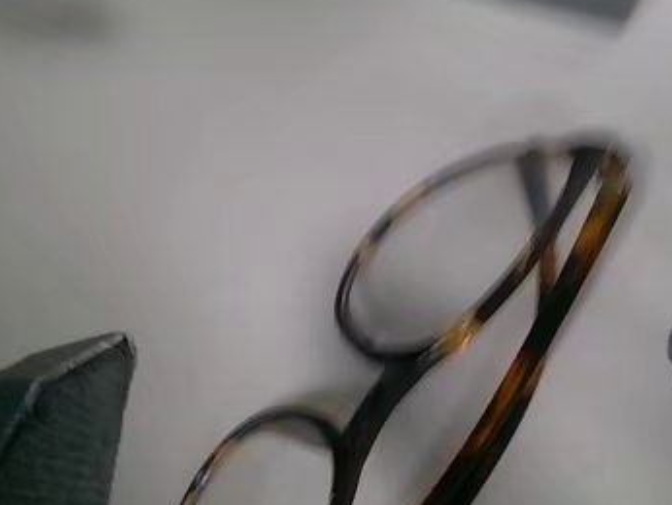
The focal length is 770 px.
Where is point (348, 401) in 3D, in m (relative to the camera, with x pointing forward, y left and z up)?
(0.155, -0.003, -0.030)

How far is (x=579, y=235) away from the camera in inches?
6.09

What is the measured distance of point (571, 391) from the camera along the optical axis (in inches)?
5.59

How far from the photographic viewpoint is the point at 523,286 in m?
0.15

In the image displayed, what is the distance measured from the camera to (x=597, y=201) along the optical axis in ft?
0.51

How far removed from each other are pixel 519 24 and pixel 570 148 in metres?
0.04

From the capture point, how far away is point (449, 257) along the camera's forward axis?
0.530 feet

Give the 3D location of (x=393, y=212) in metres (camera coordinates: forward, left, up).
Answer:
(0.170, -0.013, 0.009)

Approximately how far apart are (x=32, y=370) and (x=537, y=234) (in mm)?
110

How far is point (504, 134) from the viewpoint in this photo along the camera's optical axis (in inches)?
6.68

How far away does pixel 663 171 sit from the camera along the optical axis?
155 millimetres

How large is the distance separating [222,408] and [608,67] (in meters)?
0.11

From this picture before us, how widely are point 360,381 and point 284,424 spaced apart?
18 millimetres

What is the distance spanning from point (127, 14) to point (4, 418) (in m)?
0.18

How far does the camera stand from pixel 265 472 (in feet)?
0.50

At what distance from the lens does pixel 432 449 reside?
0.15 metres

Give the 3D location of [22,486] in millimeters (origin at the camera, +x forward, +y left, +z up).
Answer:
(66, 28, -21)
